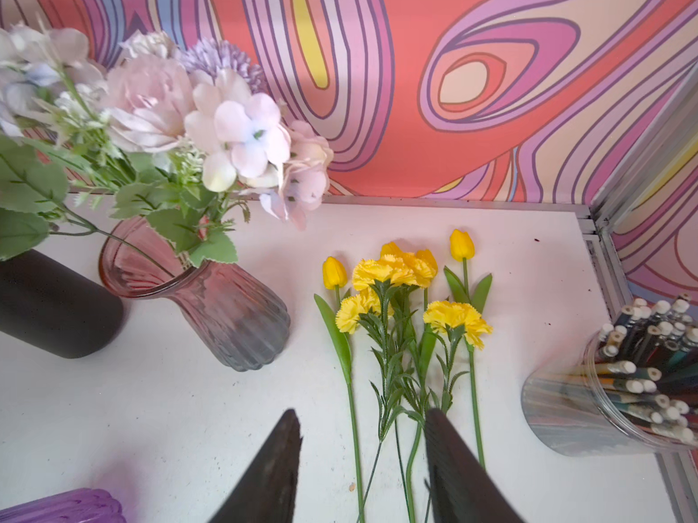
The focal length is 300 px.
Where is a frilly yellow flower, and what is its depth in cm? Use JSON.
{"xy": [445, 315], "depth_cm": 35.6}
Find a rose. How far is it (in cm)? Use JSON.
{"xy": [149, 95], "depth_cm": 16.9}
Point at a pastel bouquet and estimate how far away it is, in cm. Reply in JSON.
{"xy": [167, 132], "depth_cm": 17.0}
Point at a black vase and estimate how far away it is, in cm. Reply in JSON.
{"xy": [27, 296], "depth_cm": 35.0}
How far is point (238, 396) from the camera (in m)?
0.39
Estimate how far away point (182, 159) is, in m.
0.18
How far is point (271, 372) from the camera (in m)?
0.40
